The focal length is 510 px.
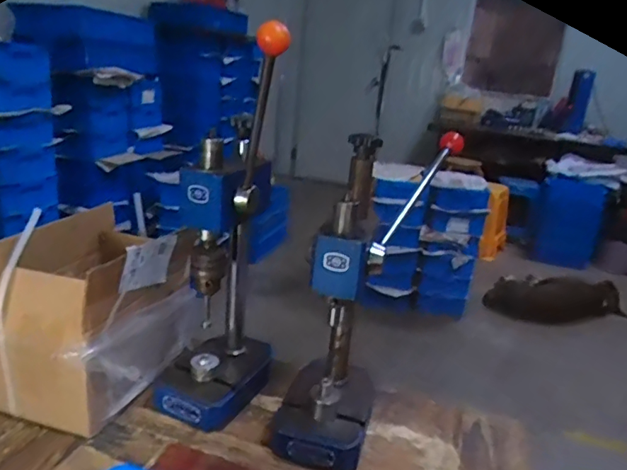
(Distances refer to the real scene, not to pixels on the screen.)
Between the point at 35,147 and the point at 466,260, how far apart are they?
1642 mm

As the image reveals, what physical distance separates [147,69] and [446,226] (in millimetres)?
1415

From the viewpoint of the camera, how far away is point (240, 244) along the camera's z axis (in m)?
0.774

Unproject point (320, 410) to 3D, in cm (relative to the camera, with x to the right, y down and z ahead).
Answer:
(0.9, 24.0, 68.9)

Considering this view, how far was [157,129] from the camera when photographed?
2.175 metres

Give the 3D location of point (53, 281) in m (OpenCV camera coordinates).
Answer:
(-0.335, 0.060, 0.651)

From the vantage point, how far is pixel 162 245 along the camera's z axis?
2.452ft

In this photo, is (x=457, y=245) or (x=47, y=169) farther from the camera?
(x=457, y=245)

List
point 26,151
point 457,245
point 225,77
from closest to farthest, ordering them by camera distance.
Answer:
point 26,151 < point 457,245 < point 225,77

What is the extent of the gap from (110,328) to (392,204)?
60.49 inches

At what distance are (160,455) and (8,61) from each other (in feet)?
4.481

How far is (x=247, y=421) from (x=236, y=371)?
0.082 metres

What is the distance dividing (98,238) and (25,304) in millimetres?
229

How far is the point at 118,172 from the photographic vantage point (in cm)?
203.6

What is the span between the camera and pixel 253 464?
27.18 inches

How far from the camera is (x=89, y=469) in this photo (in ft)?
2.076

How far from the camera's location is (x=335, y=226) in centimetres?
62.8

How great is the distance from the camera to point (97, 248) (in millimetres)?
870

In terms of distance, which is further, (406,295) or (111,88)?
(406,295)

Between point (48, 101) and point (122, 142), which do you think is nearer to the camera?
point (48, 101)

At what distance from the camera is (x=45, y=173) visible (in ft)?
5.203

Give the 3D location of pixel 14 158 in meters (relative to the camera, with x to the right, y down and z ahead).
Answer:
(-0.893, -0.227, 1.509)

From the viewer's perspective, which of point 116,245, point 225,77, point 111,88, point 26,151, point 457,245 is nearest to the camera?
point 116,245
